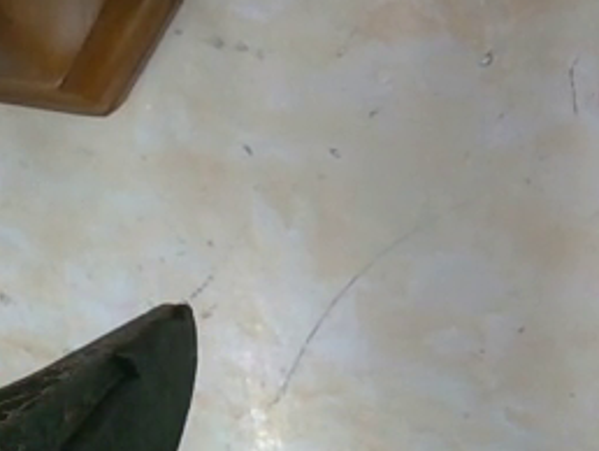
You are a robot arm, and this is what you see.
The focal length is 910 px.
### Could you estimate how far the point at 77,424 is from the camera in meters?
The camera is 0.111 m from the point at 77,424.

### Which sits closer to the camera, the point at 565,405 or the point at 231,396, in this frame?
The closer one is the point at 565,405.

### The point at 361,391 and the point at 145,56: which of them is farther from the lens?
The point at 361,391 is the farther one.

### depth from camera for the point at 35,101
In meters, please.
About 0.251 m from the camera.

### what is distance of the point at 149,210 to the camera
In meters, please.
Roughly 0.277 m.

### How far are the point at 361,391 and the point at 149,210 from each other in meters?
Looks like 0.084 m.

